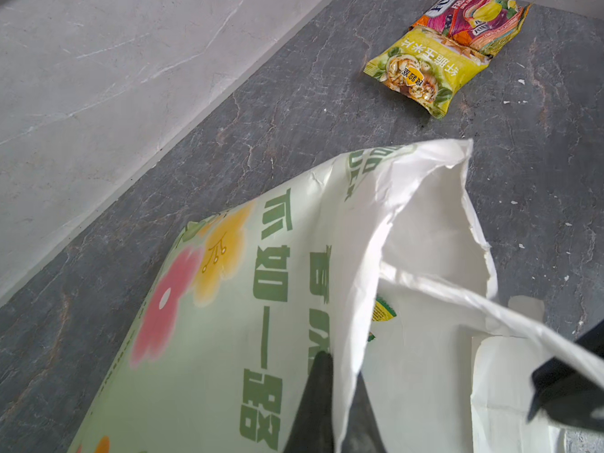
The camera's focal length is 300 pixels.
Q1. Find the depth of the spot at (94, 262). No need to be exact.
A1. 42 cm

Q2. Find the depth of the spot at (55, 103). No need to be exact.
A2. 38 cm

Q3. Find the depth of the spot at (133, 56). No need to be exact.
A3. 41 cm

